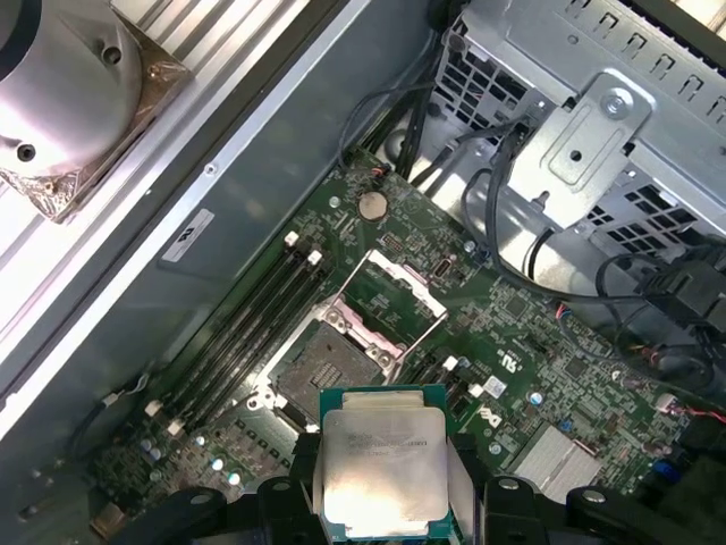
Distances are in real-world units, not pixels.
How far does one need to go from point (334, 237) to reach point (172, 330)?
124 millimetres

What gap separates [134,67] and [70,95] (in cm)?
5.9

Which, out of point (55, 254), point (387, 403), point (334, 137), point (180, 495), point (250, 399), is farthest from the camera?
point (55, 254)

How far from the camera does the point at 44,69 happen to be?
271 millimetres

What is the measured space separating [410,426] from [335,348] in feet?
0.52

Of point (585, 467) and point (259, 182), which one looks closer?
point (259, 182)

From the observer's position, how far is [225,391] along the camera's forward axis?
0.31 metres

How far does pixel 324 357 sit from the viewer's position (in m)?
0.31

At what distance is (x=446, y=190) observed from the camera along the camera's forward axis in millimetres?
335

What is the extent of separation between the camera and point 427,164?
0.34m

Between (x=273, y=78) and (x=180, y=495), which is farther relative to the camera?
(x=273, y=78)

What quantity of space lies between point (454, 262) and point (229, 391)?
0.18m

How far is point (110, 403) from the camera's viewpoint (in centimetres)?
27.4

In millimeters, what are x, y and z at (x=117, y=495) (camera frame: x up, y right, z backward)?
(-145, -162, -297)

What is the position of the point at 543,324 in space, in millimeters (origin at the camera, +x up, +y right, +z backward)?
(-33, 128, -313)

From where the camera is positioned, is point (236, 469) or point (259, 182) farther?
point (236, 469)

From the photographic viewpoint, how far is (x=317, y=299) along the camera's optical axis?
317 mm

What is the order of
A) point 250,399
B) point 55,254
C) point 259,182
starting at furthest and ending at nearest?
point 55,254 → point 250,399 → point 259,182

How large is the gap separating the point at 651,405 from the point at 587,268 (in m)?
0.10

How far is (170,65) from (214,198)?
0.704 ft

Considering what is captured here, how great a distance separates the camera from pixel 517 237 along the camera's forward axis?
1.086 ft

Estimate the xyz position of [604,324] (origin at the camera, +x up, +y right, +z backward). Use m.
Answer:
(-0.034, 0.175, -0.322)

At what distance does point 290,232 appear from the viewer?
0.30 meters
